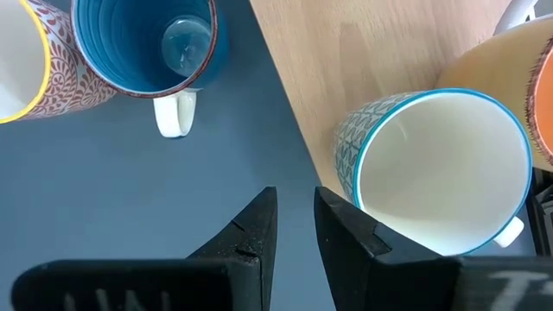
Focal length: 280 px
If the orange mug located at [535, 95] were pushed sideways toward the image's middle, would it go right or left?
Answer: left
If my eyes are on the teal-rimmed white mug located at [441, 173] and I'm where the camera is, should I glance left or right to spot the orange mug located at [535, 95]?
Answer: right
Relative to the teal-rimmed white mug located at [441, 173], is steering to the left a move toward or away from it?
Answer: away from
